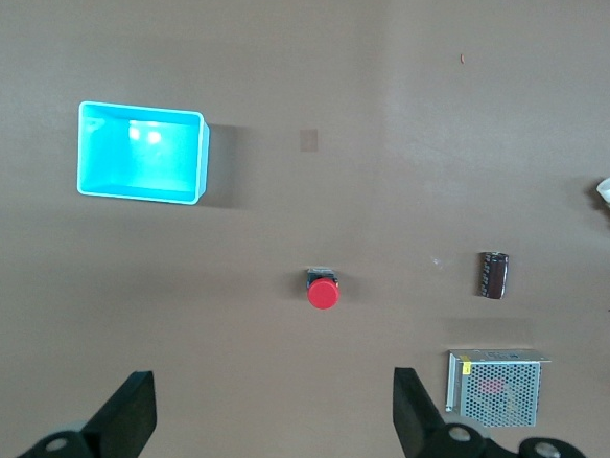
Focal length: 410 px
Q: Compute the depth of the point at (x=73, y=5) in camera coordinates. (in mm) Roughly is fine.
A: Approx. 513 mm
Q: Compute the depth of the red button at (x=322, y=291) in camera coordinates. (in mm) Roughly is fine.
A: Approx. 497 mm
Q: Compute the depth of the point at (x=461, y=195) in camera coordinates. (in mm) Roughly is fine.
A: Approx. 561 mm
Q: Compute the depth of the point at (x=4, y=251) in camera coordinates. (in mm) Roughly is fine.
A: Approx. 553 mm
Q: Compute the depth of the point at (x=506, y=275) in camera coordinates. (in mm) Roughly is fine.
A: Approx. 556 mm
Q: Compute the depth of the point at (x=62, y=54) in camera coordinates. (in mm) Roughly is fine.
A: Approx. 521 mm
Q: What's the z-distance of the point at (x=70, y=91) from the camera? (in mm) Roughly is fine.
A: Approx. 528 mm
